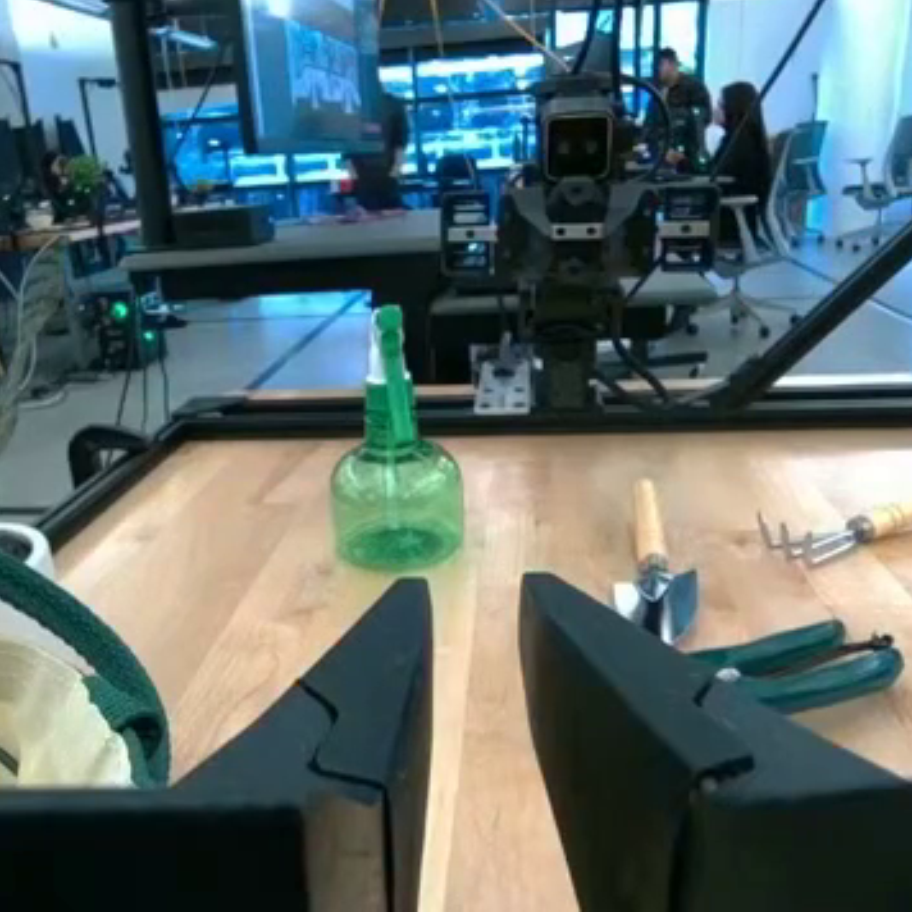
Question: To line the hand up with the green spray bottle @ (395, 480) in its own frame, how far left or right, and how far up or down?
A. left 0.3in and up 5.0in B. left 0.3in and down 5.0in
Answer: B. left 0.3in and down 5.0in

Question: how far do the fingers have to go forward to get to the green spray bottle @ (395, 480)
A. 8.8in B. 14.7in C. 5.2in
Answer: B. 14.7in

